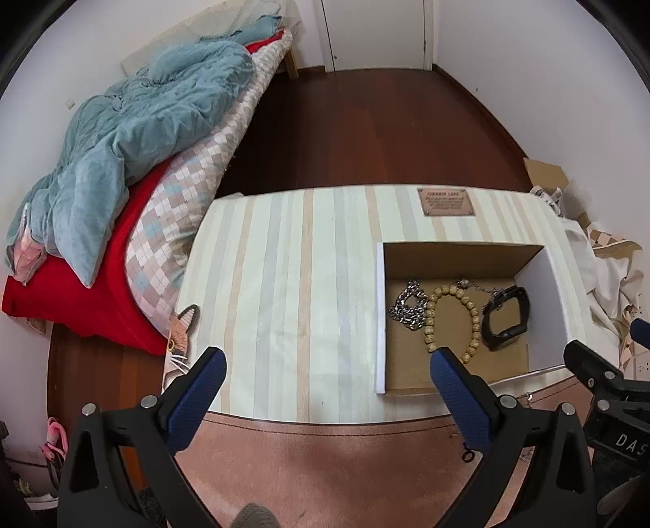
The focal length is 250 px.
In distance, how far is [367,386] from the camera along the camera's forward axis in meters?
0.218

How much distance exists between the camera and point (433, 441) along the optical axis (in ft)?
0.601

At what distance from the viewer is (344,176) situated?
95.1 centimetres

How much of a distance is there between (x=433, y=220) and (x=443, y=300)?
4.19 inches

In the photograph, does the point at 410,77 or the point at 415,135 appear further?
the point at 410,77

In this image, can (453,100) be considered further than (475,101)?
Yes

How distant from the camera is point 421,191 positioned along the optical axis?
0.307 m

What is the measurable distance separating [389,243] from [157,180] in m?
0.443

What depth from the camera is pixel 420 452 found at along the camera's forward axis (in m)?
0.180

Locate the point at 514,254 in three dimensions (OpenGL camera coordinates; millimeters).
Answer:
(185, 21, -194)

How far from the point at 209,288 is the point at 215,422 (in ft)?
0.534

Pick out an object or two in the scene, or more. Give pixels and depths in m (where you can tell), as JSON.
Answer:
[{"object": "silver chain", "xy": [408, 305]}, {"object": "blue quilt", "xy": [133, 134]}, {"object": "black watch", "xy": [506, 319], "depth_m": 0.218}, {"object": "wooden bead bracelet", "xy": [451, 317]}, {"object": "open cardboard box", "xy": [380, 317], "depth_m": 0.175}]

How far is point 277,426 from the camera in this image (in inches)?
8.30

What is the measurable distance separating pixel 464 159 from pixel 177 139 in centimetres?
112.2

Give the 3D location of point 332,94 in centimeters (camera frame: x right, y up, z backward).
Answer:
(3.4, 121.6, -134.8)

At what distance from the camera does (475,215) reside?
0.282 metres

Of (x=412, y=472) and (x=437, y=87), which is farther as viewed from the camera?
(x=437, y=87)

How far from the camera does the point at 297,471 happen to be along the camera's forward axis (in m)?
0.187
